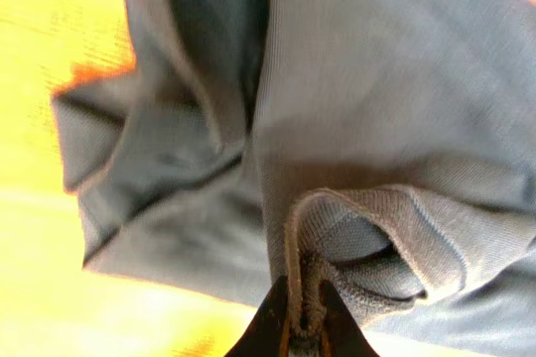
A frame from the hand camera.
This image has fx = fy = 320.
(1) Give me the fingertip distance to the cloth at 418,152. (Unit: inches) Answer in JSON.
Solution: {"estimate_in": 5.4}
